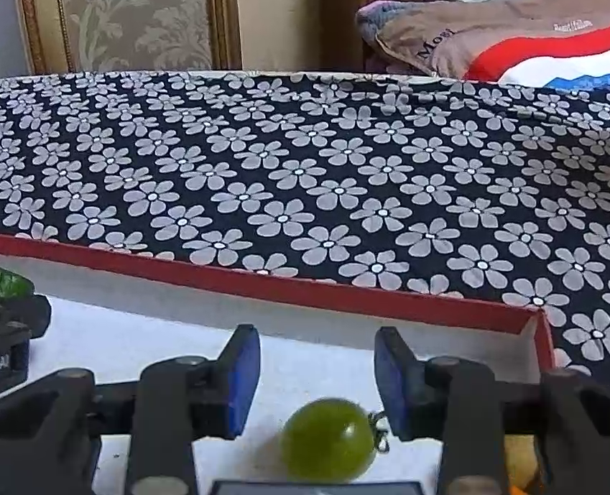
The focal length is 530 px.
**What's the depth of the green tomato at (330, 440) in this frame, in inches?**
Close to 6.0 inches.

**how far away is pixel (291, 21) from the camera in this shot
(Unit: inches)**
Close to 43.5 inches.

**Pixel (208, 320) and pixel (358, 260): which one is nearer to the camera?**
Should be pixel (208, 320).

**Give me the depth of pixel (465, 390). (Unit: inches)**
That's 3.3 inches.

